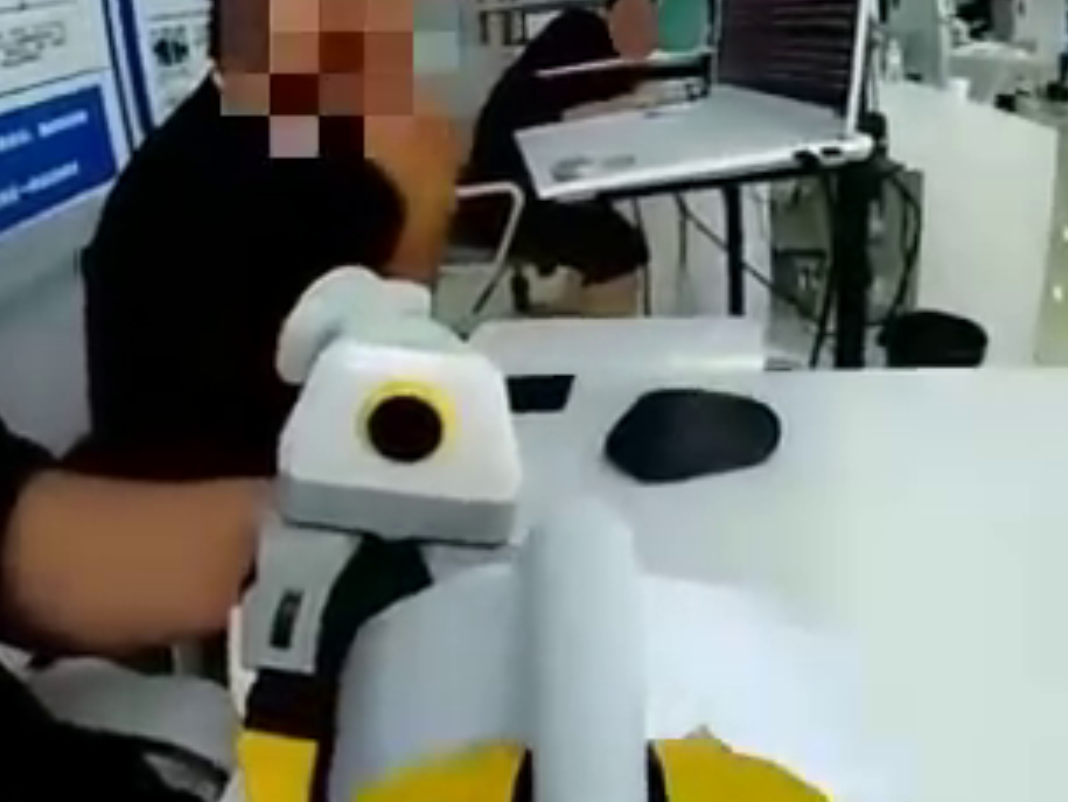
From the look of it, the black mouse is 42.2 cm from the camera.
The actual length of the black mouse is close to 9.9 cm.
The distance between the camera and the laptop comes out to 61.6 cm.
